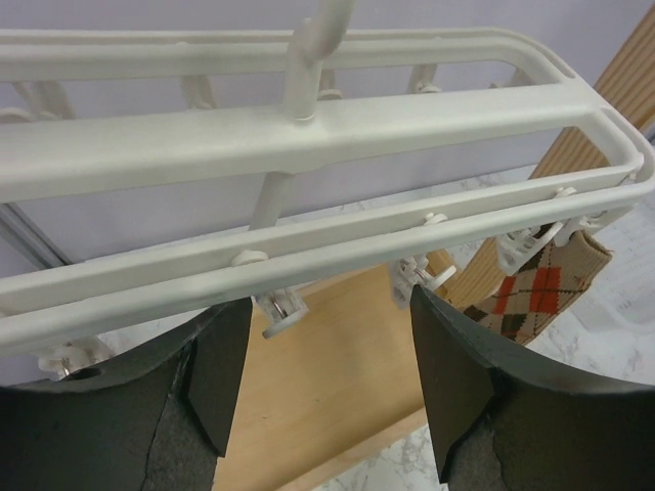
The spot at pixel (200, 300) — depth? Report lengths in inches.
Roughly 4.8 in.
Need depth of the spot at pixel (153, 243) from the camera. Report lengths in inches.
It's 27.1 in away.
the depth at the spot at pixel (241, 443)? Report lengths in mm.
514 mm.
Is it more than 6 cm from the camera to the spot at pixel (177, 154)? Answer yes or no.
Yes
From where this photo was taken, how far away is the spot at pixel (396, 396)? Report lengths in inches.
Roughly 21.9 in.
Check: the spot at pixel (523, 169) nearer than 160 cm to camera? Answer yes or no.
Yes
